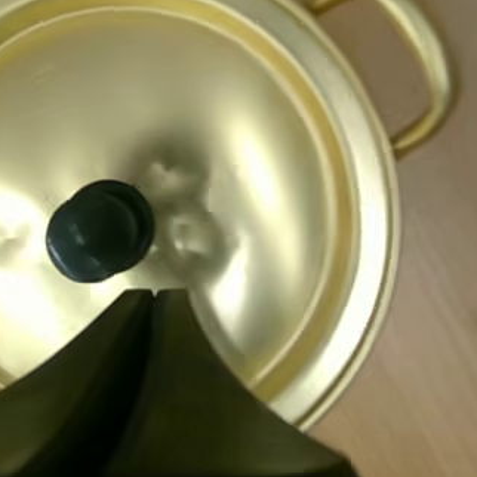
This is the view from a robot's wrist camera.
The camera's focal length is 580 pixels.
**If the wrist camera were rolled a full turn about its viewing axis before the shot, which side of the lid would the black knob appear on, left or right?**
left

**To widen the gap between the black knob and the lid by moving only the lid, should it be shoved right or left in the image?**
right

